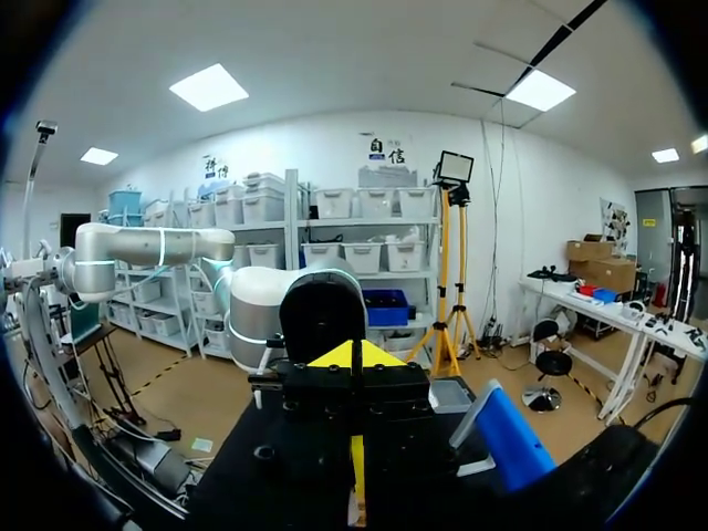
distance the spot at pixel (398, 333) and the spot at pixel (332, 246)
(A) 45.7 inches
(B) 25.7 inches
A

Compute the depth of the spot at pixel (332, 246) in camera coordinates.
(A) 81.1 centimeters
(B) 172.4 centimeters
B

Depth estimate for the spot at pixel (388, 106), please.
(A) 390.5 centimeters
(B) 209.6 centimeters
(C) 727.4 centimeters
B

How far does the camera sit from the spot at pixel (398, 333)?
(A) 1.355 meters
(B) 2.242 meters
B

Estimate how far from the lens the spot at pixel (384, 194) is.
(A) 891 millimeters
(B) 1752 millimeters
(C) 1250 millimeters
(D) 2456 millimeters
B

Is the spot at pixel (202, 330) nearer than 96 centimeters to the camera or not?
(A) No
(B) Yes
A

